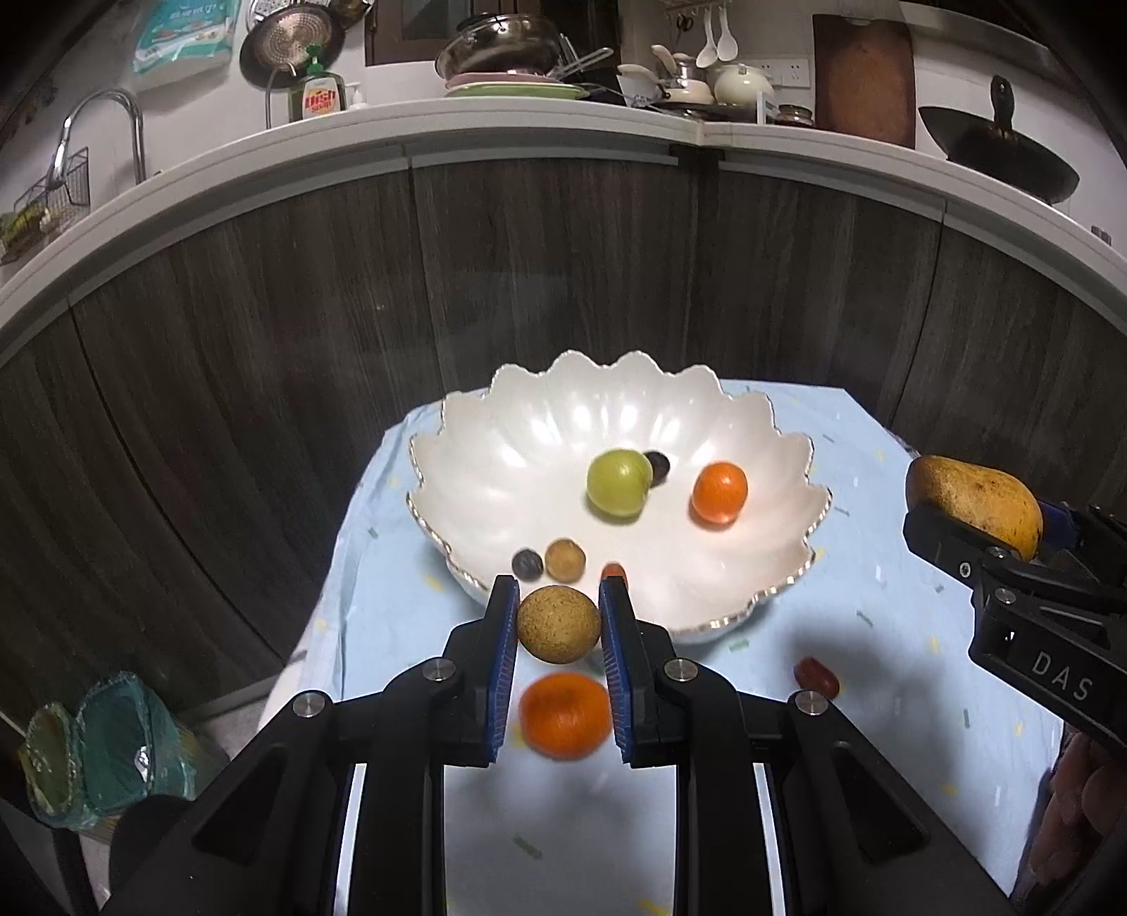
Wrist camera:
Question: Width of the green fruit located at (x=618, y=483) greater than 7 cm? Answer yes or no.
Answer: no

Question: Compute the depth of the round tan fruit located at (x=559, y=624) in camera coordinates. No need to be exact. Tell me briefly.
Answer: Roughly 10 cm from the viewpoint.

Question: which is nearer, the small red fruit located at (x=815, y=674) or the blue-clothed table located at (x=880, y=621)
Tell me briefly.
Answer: That's the small red fruit.

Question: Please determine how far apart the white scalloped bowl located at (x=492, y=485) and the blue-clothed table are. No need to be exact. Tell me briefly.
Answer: About 31 cm, straight-line.

